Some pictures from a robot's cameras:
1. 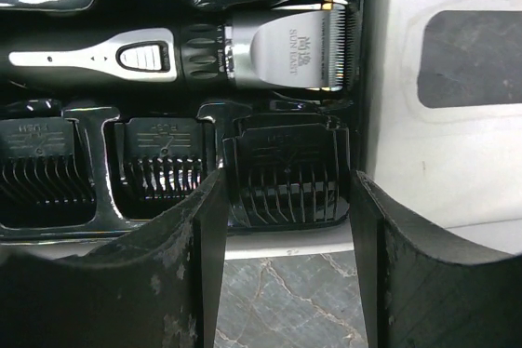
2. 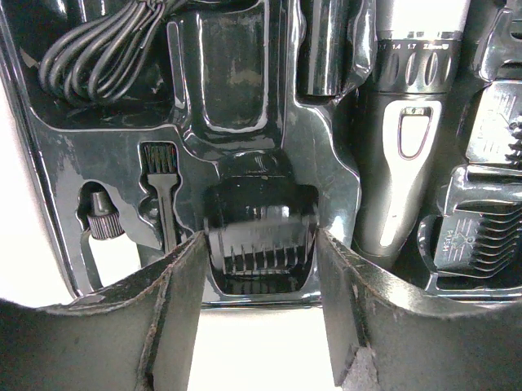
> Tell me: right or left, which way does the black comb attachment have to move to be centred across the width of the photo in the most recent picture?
left
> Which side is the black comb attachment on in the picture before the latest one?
left
